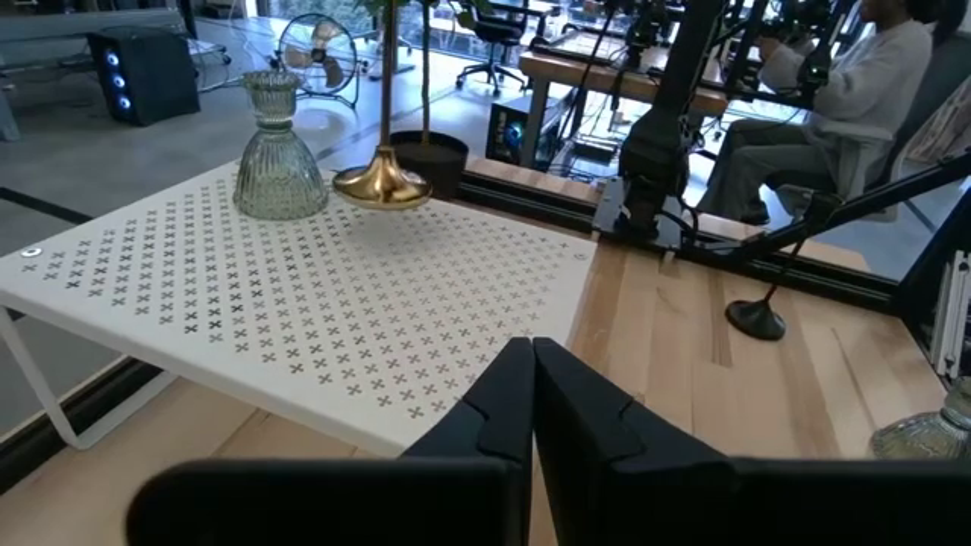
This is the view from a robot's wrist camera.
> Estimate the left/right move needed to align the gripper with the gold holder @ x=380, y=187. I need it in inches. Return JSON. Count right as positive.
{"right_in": -3.5}
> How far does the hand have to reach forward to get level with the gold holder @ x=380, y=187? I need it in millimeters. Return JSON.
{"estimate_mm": 255}
